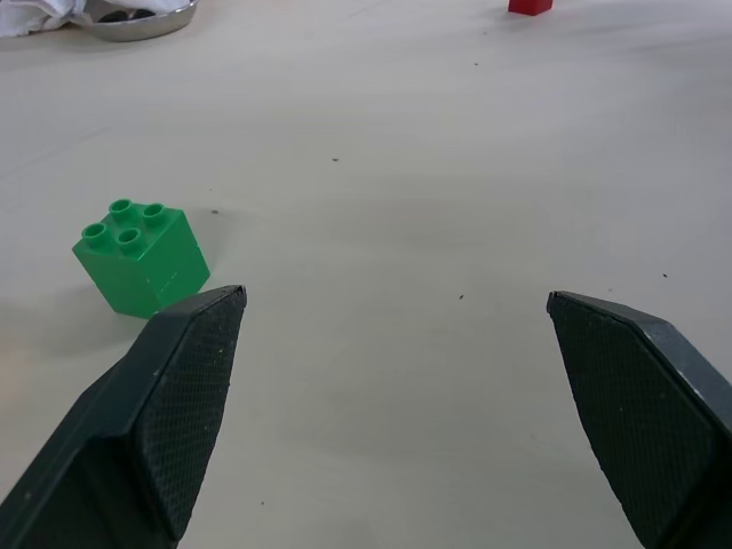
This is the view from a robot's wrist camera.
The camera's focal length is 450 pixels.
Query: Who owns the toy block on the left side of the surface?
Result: The photo cannot show that.
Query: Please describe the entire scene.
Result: A pale, lightly speckled surface is seen between two dark gripper fingers. A green toy block with four studs rests on the left, and part of a red block is visible at the top right. At the top left, a metal dish lies beside a white cloth.
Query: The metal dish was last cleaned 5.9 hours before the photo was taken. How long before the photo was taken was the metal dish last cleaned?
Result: 5.9 hours
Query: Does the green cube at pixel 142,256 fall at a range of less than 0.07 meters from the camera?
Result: No.
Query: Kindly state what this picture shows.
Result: The picture shows a view past two dark gripper fingers of a pale surface holding a green studded block, part of a red block, and a metal dish beside a white cloth.
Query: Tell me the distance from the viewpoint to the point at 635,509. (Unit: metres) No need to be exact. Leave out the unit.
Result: 0.07
